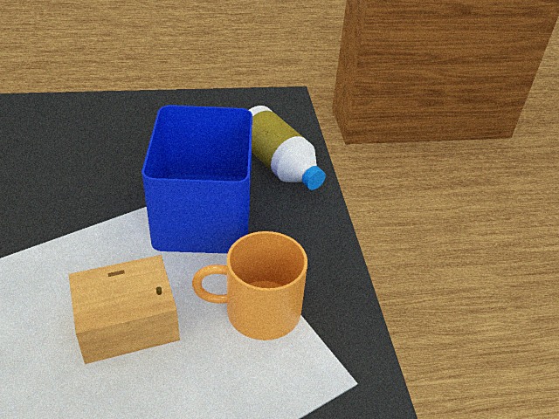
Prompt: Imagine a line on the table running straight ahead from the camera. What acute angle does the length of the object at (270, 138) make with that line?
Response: 38°

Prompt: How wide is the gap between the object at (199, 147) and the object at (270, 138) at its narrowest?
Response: 2.4cm

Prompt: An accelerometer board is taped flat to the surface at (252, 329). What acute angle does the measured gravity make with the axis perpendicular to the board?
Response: 90°

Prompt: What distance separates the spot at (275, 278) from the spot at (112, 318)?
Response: 19.2cm

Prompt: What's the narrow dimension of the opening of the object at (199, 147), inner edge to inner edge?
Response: 11.5cm

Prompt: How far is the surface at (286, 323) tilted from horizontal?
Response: 90°

